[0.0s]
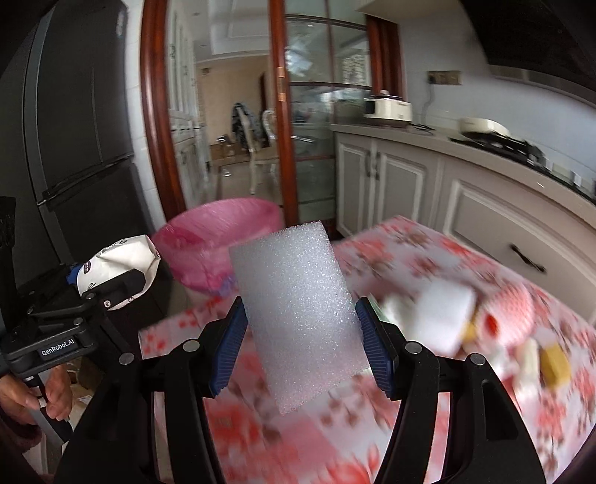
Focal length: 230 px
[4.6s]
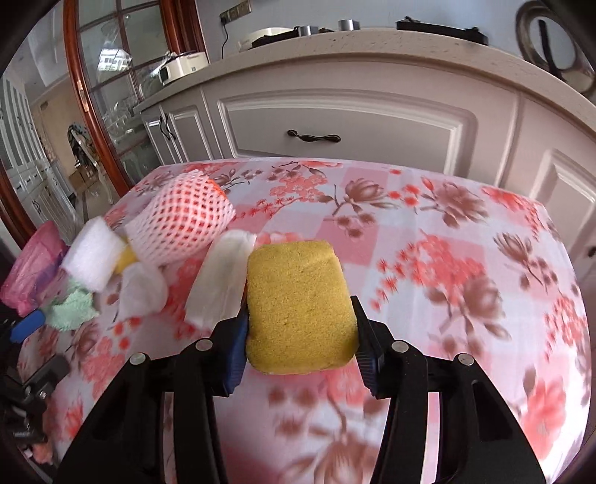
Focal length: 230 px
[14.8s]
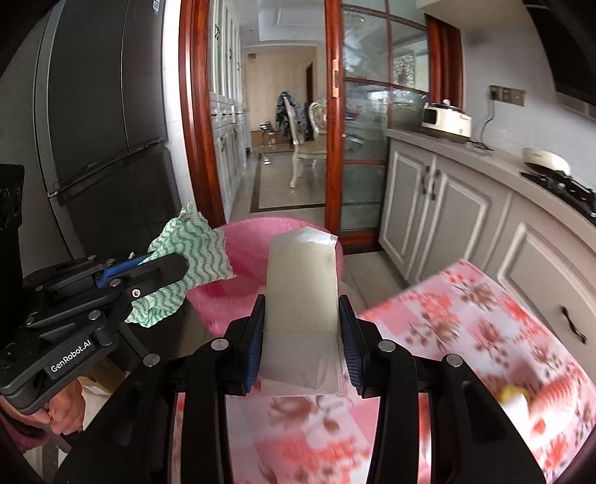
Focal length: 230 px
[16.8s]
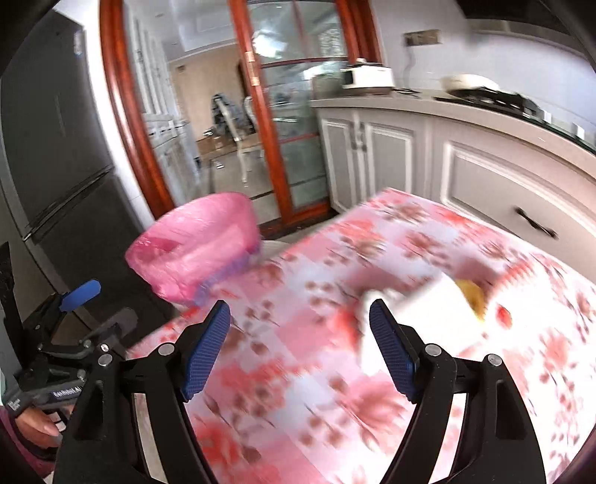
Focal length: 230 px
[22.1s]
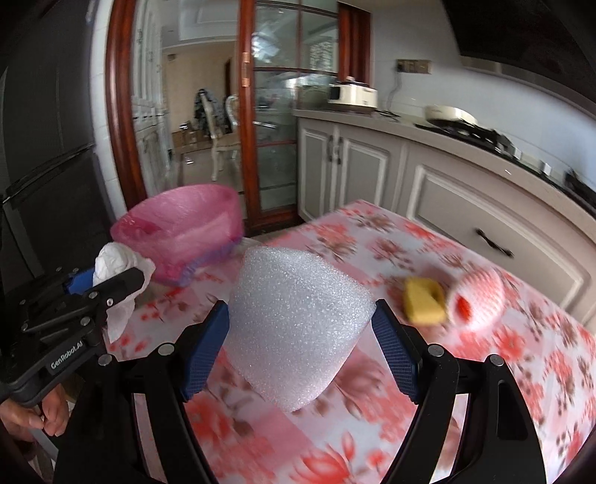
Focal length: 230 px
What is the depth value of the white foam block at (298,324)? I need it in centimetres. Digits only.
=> 9.4
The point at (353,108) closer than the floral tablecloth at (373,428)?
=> No.
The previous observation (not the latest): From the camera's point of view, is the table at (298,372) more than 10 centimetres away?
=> Yes.
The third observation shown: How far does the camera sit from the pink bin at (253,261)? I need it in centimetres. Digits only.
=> 46.6
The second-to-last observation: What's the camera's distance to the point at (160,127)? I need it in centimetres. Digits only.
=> 147.3
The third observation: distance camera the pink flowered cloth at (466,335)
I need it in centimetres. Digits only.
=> 26.6
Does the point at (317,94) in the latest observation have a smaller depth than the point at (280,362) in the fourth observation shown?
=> No.
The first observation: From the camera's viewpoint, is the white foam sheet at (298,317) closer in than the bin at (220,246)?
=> Yes.
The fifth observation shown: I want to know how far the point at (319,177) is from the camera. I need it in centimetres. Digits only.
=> 116.4
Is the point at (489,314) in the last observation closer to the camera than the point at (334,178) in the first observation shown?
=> Yes.
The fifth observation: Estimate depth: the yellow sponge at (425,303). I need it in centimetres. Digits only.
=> 25.2
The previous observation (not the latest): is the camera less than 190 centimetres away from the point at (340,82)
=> Yes.
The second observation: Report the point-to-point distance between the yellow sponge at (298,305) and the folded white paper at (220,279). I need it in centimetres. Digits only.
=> 8.7
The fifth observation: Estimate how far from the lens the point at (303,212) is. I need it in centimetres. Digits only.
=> 146.2
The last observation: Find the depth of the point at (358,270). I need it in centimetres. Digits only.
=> 35.2
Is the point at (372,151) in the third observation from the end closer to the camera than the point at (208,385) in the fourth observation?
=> No.
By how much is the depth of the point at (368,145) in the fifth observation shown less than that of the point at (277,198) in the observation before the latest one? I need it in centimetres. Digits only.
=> 68.2
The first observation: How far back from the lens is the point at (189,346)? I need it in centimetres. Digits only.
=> 7.5
